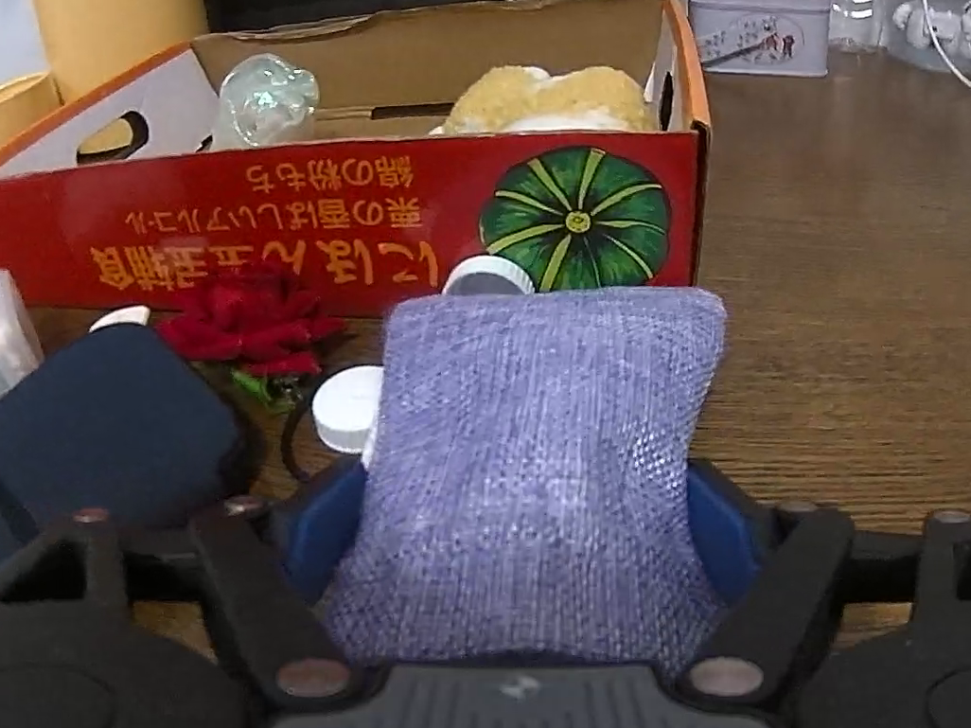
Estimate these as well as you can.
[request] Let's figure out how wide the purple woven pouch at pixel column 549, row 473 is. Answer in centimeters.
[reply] Just about 6.3 cm.
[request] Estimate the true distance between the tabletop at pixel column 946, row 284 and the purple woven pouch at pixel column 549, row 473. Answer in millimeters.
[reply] Just about 205 mm.
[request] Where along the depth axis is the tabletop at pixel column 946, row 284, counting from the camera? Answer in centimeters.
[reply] I'd say 24.6 cm.
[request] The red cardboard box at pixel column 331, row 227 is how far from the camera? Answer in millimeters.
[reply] 230 mm.
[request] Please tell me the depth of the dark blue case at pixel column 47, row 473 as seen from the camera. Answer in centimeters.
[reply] Depth: 14.7 cm.
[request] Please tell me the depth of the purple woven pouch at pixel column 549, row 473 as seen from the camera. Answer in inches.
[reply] 5.1 in.
